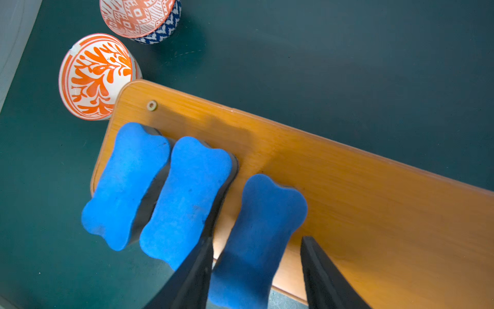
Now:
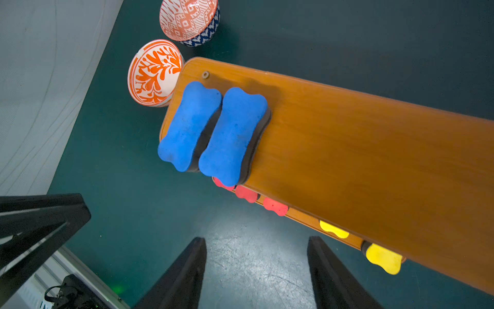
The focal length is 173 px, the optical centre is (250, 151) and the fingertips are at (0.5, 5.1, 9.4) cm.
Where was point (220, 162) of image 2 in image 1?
[170, 240]
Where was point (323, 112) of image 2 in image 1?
[302, 167]
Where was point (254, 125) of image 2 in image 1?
[214, 191]
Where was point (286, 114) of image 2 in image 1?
[257, 166]
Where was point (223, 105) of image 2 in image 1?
[172, 162]
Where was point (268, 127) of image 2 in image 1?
[235, 182]
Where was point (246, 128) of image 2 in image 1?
[204, 197]
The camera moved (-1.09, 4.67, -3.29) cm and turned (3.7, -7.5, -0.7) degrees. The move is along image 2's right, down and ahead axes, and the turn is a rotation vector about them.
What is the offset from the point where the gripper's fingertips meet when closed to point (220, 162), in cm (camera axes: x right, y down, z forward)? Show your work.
Match in image 1: (170, 240)
Lens distortion: small
Corrected for the turn = (170, 240) rotated by (-3.7, 7.5, 0.7) degrees = (193, 249)
Parallax in y = 249 - 162 = 87 px
Pixels from centre = 249 - 151 = 98 px
Depth = (focal length × move down - pixels from centre × move ahead) / parallax = (173 × 4.67 - 98 × (-3.29)) / 87 = (807.91 - (-322.42)) / 87 = 1130.33 / 87 = 13.0 cm
Right of the camera = (x - centre x) × depth / focal length = (220 - 250) × 13.0 / 173 = -2.3 cm
Down from the camera = (y - centre y) × depth / focal length = (162 - 151) × 13.0 / 173 = 0.8 cm
Offset = (right, down, depth) - fingertips = (-2.3, 0.8, 13.0) - (0.5, 5.1, 9.4) = (-2.8, -4.3, 3.6) cm
Between the fingers? no
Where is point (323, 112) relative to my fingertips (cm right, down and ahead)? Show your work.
Match in image 1: (302, 167)
Lens distortion: small
Corrected for the turn = (302, 167) rotated by (-3.7, 7.5, 0.7) degrees = (328, 180)
Parallax in y = 180 - 112 = 68 px
Pixels from centre = 180 - 151 = 29 px
Depth = (focal length × move down - pixels from centre × move ahead) / parallax = (173 × 4.67 - 29 × (-3.29)) / 68 = (807.91 - (-95.41)) / 68 = 903.32 / 68 = 13.3 cm
Right of the camera ≈ 5.6 cm
Down from the camera ≈ -2.8 cm
Offset = (right, down, depth) - fingertips = (5.6, -2.8, 13.3) - (0.5, 5.1, 9.4) = (5.1, -7.9, 3.9) cm
Between the fingers? no
